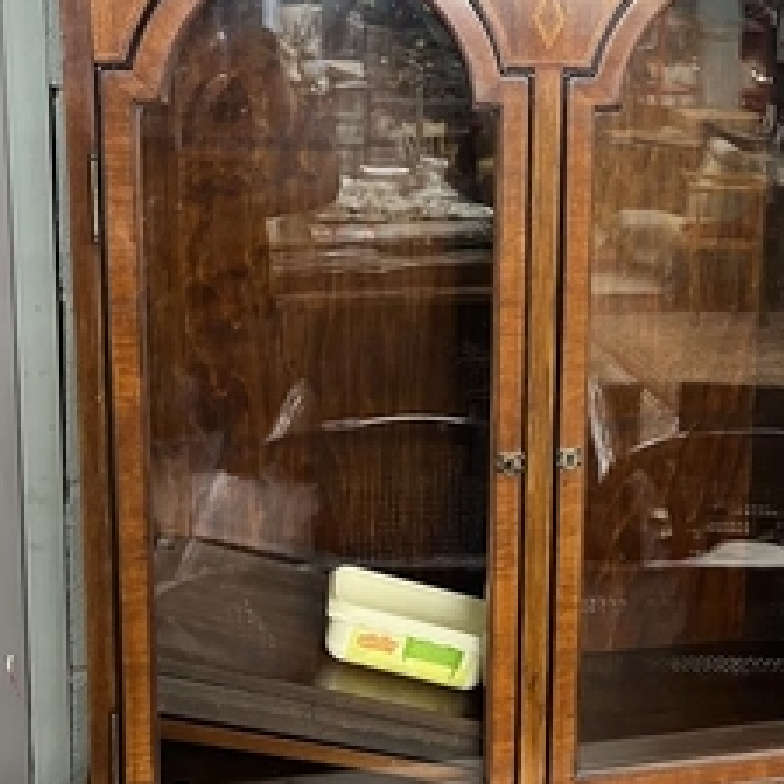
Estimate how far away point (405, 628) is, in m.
1.210
